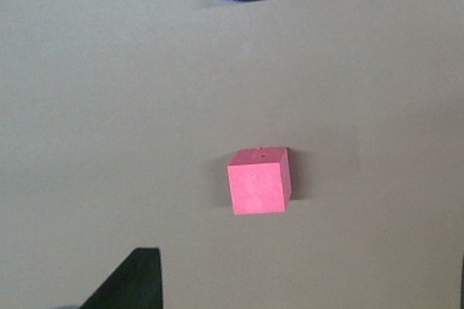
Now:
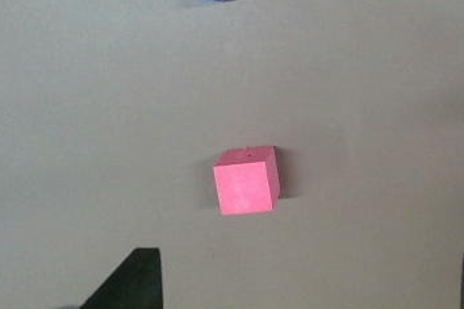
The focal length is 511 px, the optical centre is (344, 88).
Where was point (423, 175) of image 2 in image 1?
[434, 181]
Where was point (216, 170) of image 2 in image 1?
[230, 169]
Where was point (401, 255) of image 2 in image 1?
[409, 260]
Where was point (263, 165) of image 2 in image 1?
[277, 165]
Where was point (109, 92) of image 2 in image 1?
[125, 89]
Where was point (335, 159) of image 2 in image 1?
[347, 163]
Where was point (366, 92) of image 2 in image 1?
[380, 97]
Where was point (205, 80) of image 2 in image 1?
[221, 80]
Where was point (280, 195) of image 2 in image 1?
[292, 196]
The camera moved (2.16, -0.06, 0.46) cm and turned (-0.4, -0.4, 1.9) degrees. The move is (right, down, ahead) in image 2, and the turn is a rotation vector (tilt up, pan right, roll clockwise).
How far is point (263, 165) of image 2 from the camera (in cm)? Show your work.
Match in image 1: (277, 165)
Lens distortion: small
Corrected for the turn = (277, 165) rotated by (0.4, 0.4, -1.9) degrees = (283, 163)
Shift in x = 283 - 263 = 20 px
Pixels from centre = 283 - 344 = -61 px
Depth = (focal length * move right - pixels from centre * move ahead) / shift = (511 * 2.16 - (-61) * 0.46) / 20 = (1103.76 - (-28.06)) / 20 = 1131.82 / 20 = 56.6 cm
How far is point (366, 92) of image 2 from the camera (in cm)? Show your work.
Match in image 1: (380, 97)
Lens distortion: small
Corrected for the turn = (380, 97) rotated by (0.4, 0.4, -1.9) degrees = (384, 92)
Shift in x = 384 - 366 = 18 px
Pixels from centre = 384 - 344 = 40 px
Depth = (focal length * move right - pixels from centre * move ahead) / shift = (511 * 2.16 - 40 * 0.46) / 18 = (1103.76 - 18.4) / 18 = 1085.36 / 18 = 60.3 cm
